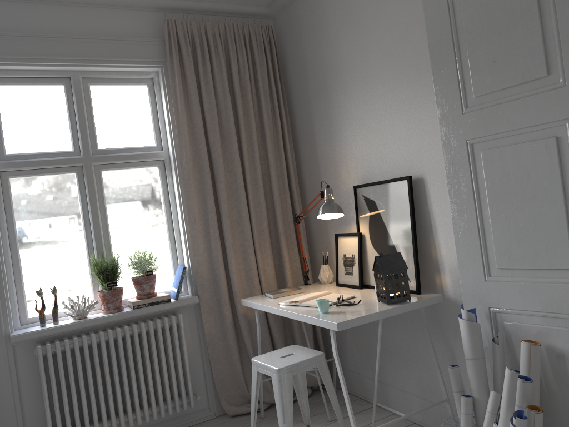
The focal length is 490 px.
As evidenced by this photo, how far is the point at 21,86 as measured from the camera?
9.82ft

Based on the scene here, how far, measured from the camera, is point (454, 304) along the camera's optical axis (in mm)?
2454

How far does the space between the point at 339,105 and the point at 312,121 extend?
1.12ft

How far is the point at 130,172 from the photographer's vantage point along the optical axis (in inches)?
128

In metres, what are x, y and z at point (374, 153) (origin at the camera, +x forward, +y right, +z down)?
(2.86, 0.52, -0.34)

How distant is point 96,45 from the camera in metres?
3.07

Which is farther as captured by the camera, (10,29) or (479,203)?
(10,29)

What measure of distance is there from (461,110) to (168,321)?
2115 mm

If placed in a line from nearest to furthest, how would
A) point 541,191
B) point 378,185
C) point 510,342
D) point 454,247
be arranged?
point 541,191
point 510,342
point 454,247
point 378,185

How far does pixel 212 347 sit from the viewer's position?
10.7ft

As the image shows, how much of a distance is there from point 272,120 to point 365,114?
2.83ft

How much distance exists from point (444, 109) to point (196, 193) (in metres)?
1.70

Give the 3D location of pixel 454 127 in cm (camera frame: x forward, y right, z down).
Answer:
(213, 74, -37)

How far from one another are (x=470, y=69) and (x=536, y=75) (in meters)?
0.28

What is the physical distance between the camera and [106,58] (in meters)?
3.09

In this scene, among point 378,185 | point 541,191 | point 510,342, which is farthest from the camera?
point 378,185

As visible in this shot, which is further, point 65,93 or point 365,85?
point 65,93

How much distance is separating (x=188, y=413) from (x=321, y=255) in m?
1.37

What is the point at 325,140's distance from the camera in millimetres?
3283

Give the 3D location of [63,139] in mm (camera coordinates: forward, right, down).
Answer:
(3081, -1385, -450)

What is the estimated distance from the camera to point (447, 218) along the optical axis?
2430 millimetres

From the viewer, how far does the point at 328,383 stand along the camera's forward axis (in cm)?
257
